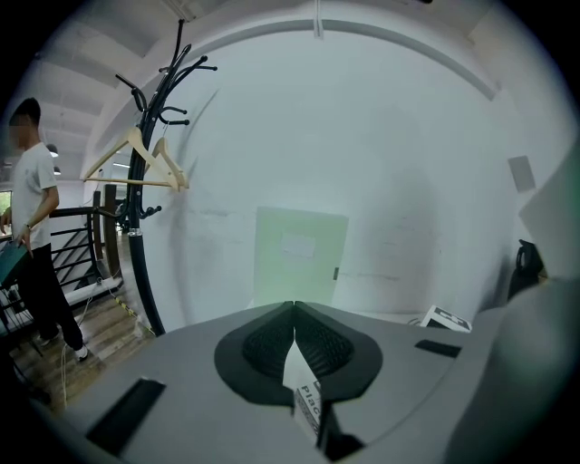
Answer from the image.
Depth of point (187,276) from the viewer? A rough figure will do.
0.54 metres.
Identify the one closer to the camera: point (198,305) or point (283,120).
Point (283,120).
Of point (265,264) and point (183,231), which sits deeper in the scene?
Point (183,231).
Tell which is farther away: point (335,336) or point (286,199).
Point (286,199).
